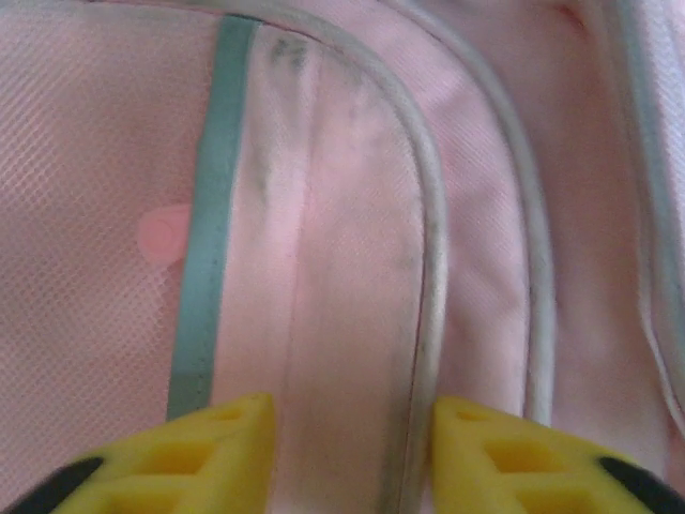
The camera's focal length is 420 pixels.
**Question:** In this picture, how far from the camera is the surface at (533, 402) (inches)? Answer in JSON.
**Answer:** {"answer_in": 3.8}

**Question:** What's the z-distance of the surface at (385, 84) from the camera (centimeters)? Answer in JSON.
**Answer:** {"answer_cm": 10.1}

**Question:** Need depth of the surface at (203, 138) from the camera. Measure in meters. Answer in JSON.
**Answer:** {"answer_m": 0.103}

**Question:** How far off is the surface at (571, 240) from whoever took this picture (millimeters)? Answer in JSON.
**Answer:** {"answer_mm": 101}

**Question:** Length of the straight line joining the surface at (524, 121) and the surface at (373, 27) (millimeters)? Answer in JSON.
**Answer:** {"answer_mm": 44}

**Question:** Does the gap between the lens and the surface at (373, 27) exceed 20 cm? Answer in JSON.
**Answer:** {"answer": false}

